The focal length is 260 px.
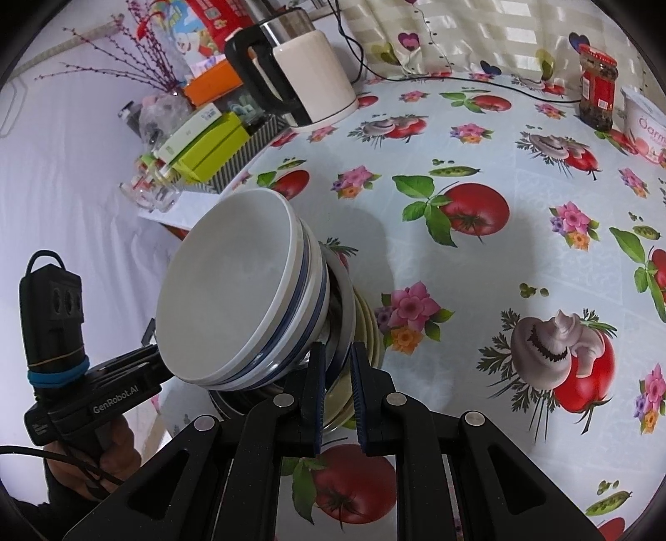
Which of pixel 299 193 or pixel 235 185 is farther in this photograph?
pixel 235 185

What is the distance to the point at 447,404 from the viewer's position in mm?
145

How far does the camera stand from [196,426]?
6.0 centimetres

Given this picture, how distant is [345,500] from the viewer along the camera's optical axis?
136mm

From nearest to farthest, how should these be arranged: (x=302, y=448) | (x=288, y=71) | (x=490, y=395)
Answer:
(x=302, y=448)
(x=490, y=395)
(x=288, y=71)

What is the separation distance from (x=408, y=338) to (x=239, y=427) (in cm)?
14.0

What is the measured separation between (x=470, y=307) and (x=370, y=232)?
0.385 ft

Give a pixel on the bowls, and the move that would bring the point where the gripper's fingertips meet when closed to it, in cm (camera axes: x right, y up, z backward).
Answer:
[237,291], offset (-6.0, 3.1, -2.4)

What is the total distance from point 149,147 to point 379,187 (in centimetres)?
91.8

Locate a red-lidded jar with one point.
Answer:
[597, 92]

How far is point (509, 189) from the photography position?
194mm

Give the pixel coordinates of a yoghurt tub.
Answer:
(645, 125)

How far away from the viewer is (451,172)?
0.23 m

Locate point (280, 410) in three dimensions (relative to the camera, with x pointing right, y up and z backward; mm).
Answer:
(-16, -40, -71)

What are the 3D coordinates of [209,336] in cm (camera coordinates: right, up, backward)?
(-7.6, -3.3, -14.3)

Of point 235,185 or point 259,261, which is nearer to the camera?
point 259,261

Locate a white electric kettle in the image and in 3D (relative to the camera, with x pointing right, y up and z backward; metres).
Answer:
[308, 79], at (-0.039, 0.332, -0.320)

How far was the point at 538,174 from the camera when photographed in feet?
0.61

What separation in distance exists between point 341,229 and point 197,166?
366mm

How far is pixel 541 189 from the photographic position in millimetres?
177

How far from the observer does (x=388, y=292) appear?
0.666 ft
